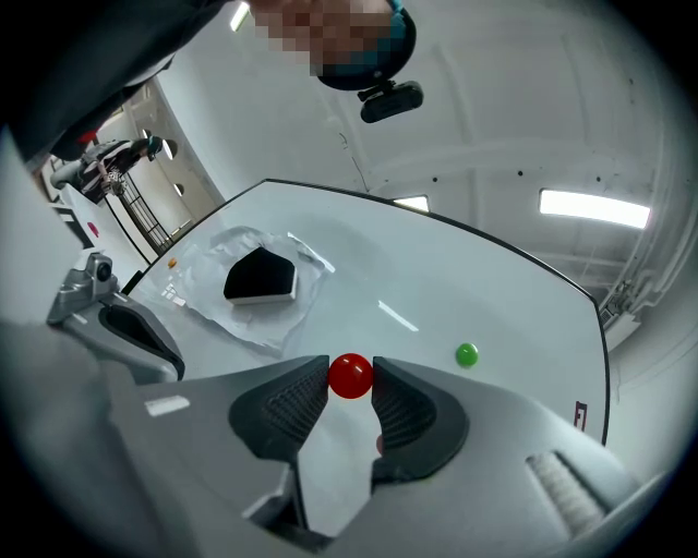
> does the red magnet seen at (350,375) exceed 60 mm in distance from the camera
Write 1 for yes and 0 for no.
1
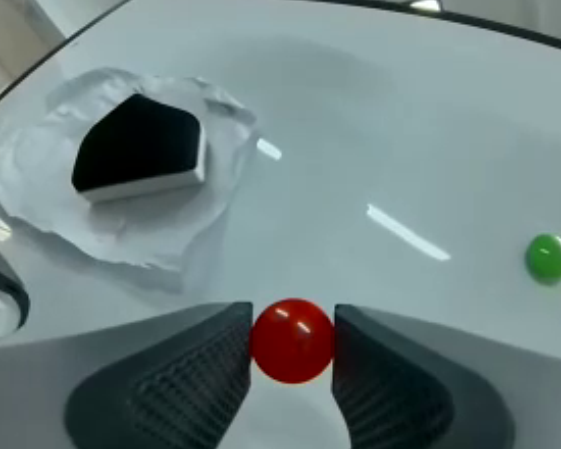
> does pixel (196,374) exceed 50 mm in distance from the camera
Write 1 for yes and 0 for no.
1
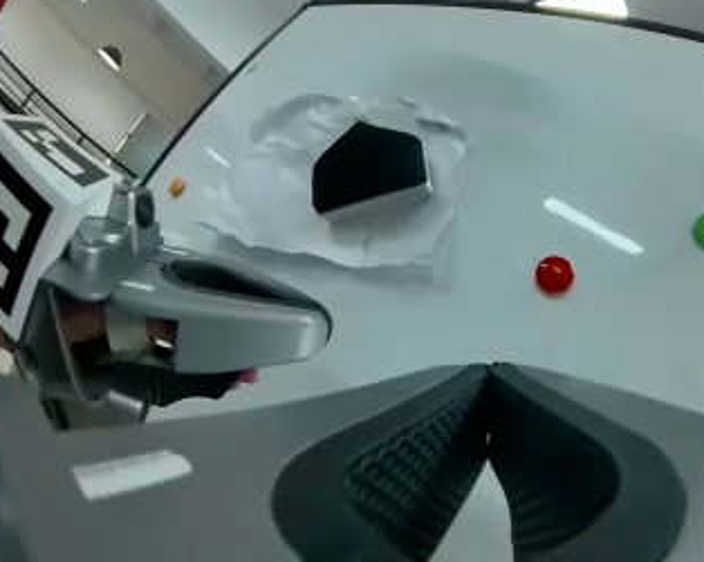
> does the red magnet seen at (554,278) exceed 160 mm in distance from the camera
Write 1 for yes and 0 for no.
1
